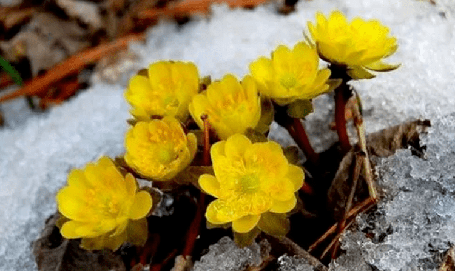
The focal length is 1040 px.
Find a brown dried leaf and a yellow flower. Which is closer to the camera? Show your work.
Brown dried leaf: at (378, 149), depth ≈ 37.1 cm
Yellow flower: at (249, 182), depth ≈ 33.5 cm
Depths: 33.5 < 37.1
Answer: yellow flower
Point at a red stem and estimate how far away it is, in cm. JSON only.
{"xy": [195, 227], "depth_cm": 36.4}
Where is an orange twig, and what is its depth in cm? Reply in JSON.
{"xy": [350, 214], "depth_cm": 35.5}
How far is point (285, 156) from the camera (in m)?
0.343
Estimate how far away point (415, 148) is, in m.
0.370
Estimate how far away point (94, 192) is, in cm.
35.0
